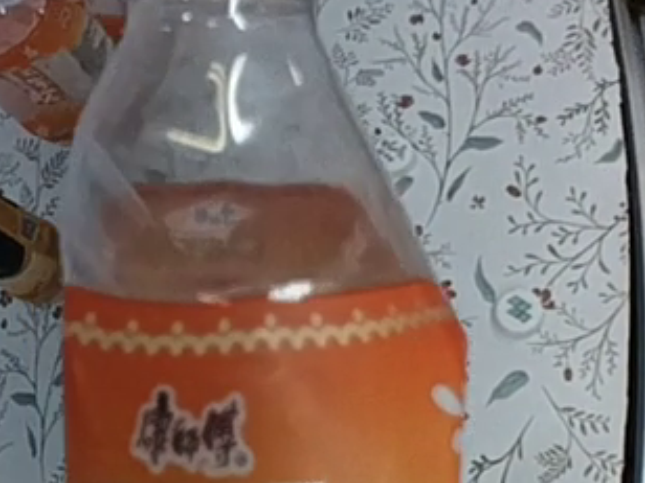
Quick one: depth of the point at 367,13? 57 cm
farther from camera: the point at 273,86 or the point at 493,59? the point at 493,59
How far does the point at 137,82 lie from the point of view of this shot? 8 cm
